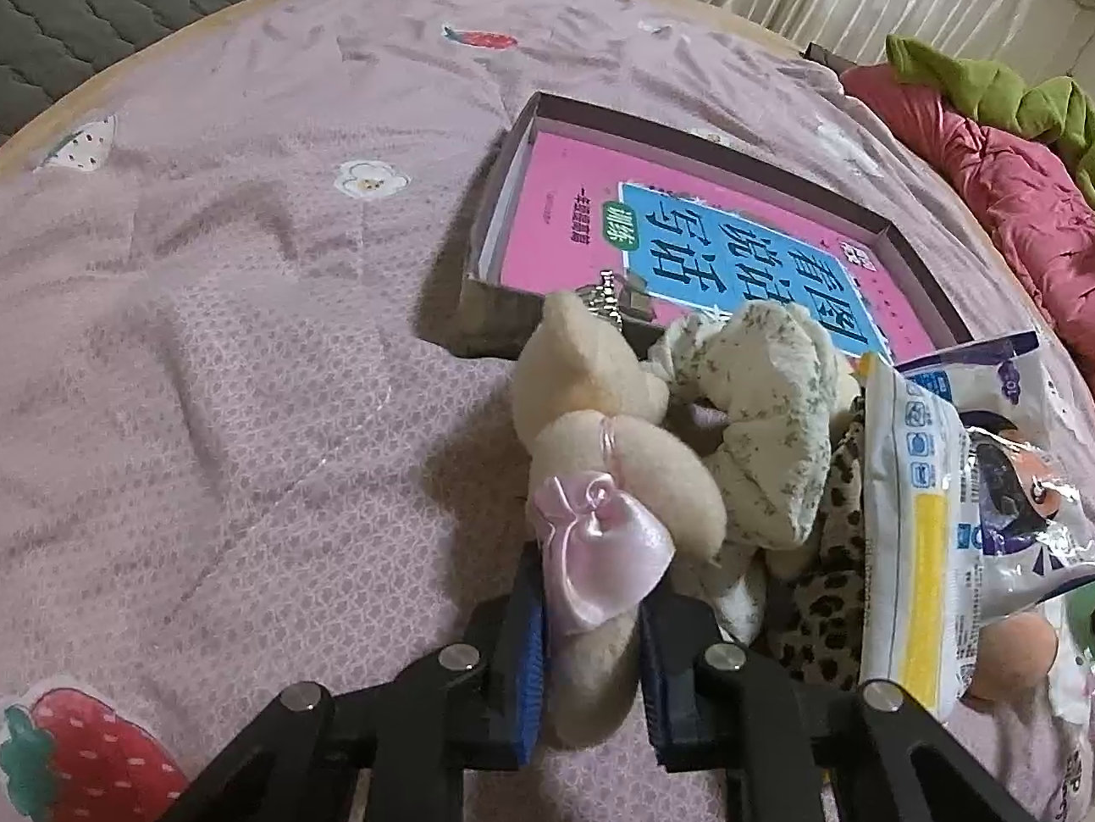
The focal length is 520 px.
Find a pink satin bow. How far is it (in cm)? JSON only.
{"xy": [600, 560], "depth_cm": 9.7}
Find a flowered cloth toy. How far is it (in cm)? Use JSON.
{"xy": [757, 408], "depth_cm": 11.6}
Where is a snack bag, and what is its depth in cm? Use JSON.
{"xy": [1015, 484], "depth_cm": 14.6}
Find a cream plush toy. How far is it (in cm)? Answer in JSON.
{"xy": [600, 441], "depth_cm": 11.2}
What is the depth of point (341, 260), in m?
0.190
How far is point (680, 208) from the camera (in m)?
0.299
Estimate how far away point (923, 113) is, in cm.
75.5
